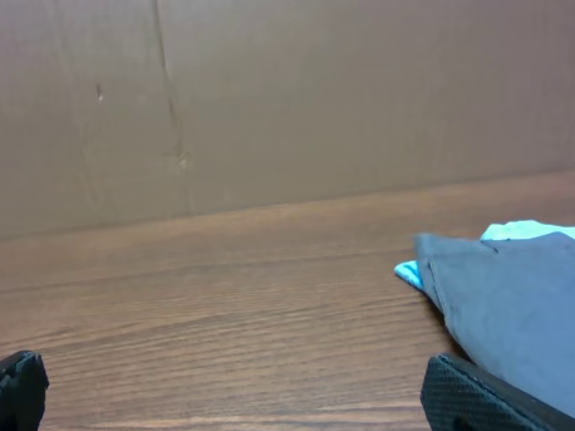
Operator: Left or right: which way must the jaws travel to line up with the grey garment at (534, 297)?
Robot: Right, that's it.
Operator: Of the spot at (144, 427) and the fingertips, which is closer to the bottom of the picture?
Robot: The spot at (144, 427) is closer to the bottom edge than the fingertips.
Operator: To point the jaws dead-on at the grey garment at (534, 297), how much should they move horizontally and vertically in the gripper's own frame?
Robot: It's 229 millimeters to the right and 108 millimeters down.
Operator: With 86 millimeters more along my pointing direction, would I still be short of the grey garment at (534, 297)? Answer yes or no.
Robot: Yes.
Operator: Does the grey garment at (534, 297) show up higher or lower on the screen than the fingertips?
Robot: The grey garment at (534, 297) is higher in the photo.
